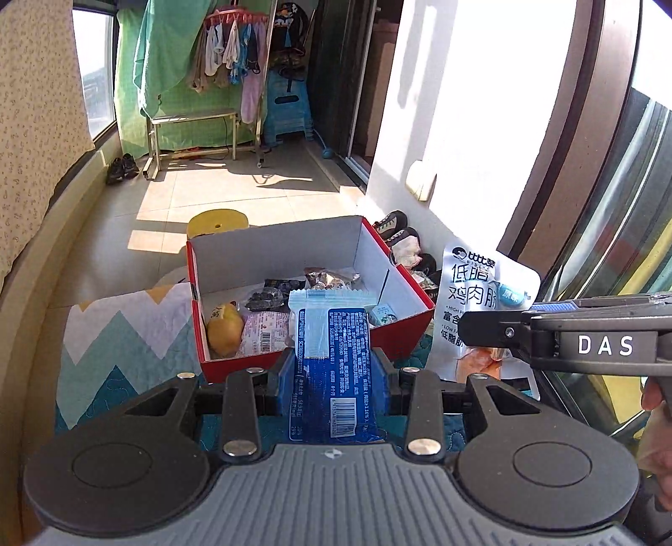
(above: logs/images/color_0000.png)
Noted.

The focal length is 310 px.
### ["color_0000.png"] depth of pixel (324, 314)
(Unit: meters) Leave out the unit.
0.151

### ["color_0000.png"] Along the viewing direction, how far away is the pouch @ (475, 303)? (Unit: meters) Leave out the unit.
0.204

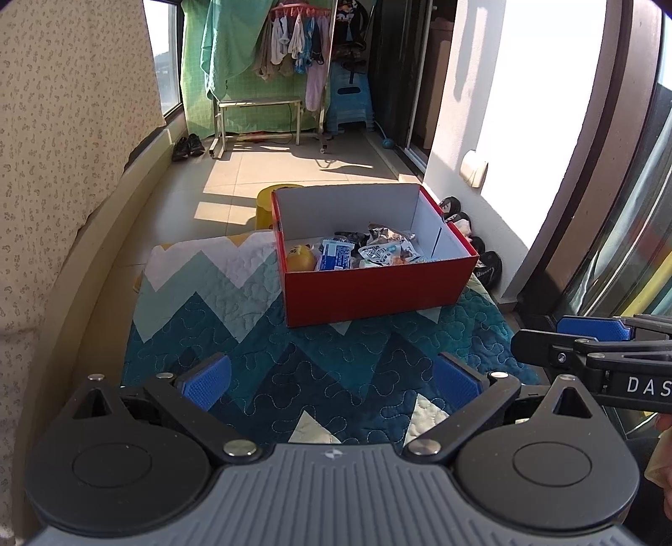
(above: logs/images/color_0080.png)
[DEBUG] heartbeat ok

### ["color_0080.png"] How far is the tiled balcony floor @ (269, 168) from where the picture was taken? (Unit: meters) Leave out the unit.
1.668

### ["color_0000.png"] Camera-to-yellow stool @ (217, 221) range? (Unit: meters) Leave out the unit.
0.941

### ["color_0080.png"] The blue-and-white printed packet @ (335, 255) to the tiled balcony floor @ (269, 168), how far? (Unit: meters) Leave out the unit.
1.386

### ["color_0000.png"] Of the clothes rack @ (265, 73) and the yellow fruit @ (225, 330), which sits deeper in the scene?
clothes rack

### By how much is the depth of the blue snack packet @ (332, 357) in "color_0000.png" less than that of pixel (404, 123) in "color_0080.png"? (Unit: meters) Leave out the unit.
1.632

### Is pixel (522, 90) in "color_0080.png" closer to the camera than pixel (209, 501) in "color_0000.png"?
no

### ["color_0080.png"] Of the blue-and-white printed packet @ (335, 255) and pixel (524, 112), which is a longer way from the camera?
pixel (524, 112)

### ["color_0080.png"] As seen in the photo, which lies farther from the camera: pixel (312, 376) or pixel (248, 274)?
pixel (248, 274)

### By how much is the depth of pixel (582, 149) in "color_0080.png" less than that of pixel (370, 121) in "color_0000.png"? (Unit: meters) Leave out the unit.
1.226

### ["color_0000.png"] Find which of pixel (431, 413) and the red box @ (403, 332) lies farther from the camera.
red box @ (403, 332)

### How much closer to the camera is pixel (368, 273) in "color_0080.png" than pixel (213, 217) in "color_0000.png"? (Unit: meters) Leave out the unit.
0.567

